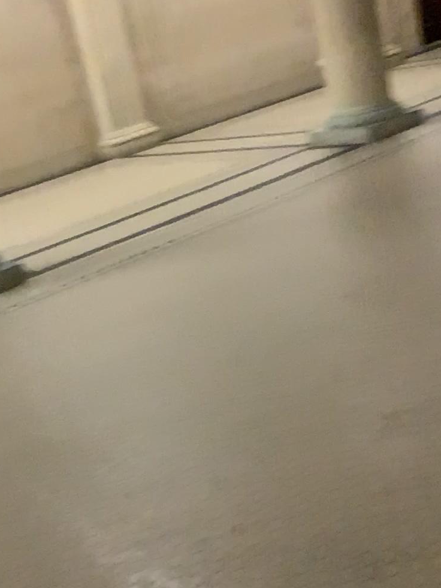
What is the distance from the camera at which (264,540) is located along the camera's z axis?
2.62m

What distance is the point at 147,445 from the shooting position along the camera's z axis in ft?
11.0

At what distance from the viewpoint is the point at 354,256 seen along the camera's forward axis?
4912 millimetres

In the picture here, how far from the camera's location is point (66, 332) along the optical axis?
4.79 metres

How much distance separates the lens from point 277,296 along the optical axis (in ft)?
15.0

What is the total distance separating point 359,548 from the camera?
8.16 ft

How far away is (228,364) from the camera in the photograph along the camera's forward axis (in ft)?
12.9

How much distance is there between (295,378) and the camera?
3.64m

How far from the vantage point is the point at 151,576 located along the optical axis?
2548 mm
